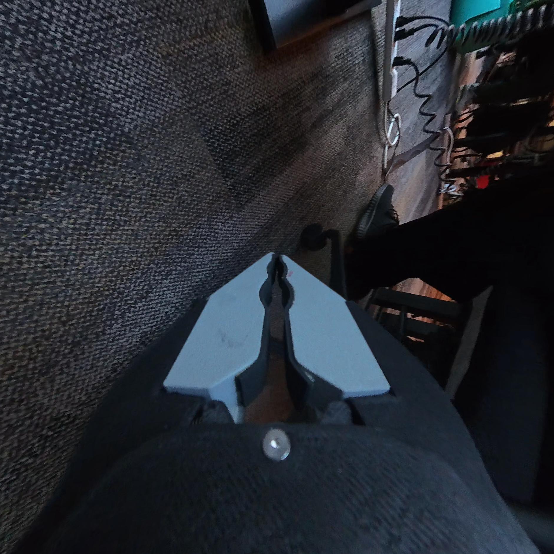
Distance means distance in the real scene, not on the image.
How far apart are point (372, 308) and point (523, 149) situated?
2.463 meters

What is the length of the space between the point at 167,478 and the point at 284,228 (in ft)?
1.853

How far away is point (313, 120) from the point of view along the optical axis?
59.4 centimetres

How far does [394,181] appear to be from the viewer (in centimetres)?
113.9

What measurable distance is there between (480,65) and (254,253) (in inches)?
146.34

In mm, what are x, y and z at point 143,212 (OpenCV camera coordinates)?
(-190, -91, 341)

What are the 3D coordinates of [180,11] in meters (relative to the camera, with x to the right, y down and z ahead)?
(-0.132, -0.363, 0.332)

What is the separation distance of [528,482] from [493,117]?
2750 millimetres

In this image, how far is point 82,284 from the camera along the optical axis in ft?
0.994

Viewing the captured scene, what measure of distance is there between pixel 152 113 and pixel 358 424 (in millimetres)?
419

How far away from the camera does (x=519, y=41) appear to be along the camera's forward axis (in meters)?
1.768

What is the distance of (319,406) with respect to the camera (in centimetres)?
7.1

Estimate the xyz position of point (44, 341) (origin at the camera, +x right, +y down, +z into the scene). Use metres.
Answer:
(-0.277, 0.078, 0.285)

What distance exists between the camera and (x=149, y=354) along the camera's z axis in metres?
0.074

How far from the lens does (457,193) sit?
2.414m

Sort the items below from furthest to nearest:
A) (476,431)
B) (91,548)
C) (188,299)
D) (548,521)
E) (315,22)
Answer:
(315,22)
(188,299)
(476,431)
(548,521)
(91,548)

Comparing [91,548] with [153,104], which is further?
[153,104]

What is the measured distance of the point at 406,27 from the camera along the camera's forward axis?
3.077 ft

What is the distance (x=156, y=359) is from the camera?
72 millimetres

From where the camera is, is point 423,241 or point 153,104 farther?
point 423,241

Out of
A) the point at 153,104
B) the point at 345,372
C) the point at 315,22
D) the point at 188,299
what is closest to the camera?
the point at 345,372

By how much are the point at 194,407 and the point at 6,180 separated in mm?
336

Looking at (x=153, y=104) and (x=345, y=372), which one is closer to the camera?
(x=345, y=372)
